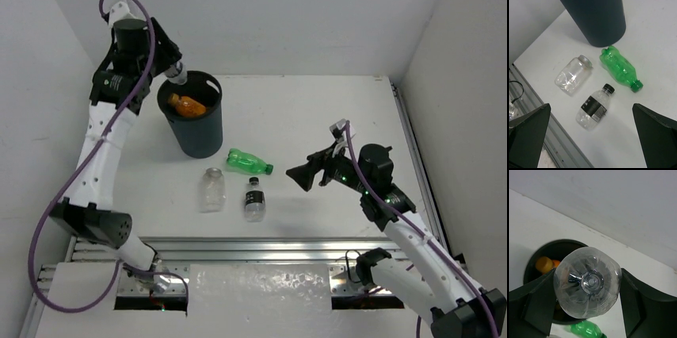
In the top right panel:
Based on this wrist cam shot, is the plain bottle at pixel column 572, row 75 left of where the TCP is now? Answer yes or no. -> yes
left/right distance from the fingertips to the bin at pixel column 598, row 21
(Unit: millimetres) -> 21 millimetres to the right
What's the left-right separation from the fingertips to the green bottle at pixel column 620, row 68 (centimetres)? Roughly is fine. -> 8 centimetres to the right
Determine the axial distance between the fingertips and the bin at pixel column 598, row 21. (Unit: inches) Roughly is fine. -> around 13 inches
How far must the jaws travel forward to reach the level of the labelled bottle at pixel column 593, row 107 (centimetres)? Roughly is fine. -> around 11 centimetres
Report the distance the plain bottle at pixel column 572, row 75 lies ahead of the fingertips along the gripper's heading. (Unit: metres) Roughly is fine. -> around 0.25 metres
